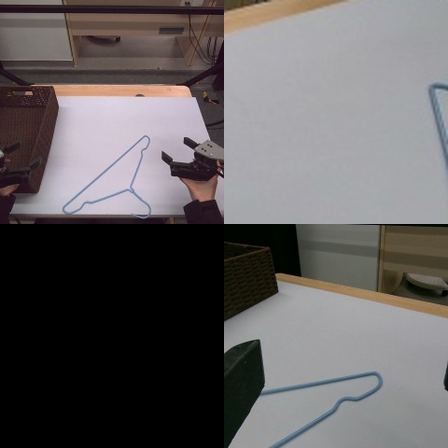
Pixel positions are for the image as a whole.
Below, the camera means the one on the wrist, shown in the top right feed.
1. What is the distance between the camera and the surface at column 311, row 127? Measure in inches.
16.3 inches.
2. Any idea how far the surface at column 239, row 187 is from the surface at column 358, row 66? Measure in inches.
9.0 inches.
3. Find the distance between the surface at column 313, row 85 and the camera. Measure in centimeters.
47.5 centimeters.
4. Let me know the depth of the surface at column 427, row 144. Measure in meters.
0.421 meters.
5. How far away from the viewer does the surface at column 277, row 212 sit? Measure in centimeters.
32.3 centimeters.
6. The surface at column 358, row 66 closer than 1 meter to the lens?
Yes.
